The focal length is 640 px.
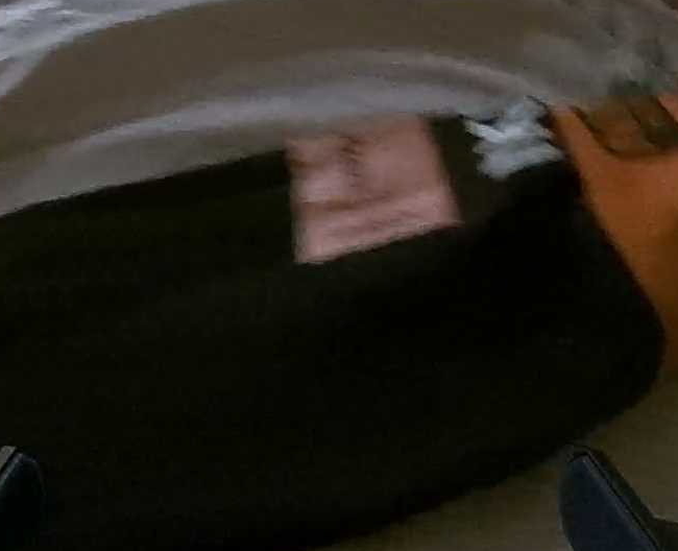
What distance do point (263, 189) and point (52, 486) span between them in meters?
0.097

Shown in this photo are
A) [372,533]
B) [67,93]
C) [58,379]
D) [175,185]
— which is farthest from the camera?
[67,93]

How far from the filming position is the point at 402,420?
0.130 meters

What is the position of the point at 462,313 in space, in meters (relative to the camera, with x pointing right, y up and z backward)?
(0.027, -0.008, -0.140)

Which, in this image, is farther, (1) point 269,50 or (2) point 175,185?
(1) point 269,50

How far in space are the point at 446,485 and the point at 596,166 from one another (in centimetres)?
8.4

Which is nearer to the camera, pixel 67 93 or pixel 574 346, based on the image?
pixel 574 346

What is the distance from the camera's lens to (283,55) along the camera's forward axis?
207 mm

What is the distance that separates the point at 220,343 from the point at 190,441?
0.025m

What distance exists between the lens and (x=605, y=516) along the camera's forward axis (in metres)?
0.090

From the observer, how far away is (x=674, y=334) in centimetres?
12.8

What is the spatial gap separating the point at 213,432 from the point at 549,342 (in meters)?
0.075

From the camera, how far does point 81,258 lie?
16.8 centimetres

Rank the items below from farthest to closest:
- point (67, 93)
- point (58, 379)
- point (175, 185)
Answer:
point (67, 93)
point (175, 185)
point (58, 379)

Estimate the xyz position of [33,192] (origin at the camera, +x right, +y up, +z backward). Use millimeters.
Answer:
(-98, 27, -189)

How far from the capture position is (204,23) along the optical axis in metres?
0.212

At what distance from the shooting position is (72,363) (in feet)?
0.483

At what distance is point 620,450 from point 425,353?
49 millimetres

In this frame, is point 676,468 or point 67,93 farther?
point 67,93

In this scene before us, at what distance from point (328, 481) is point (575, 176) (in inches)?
3.56

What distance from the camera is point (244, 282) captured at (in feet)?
0.514

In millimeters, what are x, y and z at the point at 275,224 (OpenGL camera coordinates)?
(-17, 13, -167)

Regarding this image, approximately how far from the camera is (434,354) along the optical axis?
0.137 meters
